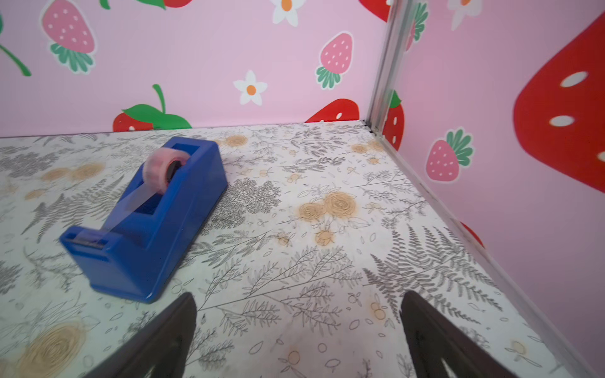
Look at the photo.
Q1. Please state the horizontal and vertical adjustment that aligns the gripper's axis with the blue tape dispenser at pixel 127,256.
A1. 12.4cm left; 2.7cm down

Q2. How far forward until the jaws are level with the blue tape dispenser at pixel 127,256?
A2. about 5.6cm

